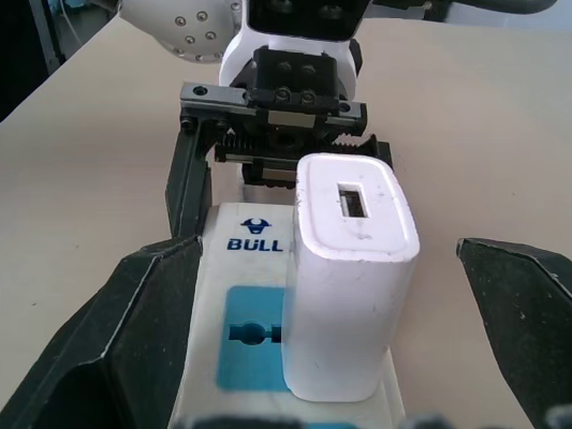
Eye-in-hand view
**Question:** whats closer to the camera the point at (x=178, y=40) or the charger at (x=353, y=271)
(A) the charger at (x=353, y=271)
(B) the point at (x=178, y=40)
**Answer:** A

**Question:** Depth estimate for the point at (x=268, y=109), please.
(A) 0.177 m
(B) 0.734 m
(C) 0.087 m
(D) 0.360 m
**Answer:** A

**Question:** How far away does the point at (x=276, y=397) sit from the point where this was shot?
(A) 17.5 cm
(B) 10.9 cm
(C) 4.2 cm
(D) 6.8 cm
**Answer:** B

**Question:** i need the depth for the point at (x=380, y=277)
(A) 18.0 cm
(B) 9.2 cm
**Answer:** B

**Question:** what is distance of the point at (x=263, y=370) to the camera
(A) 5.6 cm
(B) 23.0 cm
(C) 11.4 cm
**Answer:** C

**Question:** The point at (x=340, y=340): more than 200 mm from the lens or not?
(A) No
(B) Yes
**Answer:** A

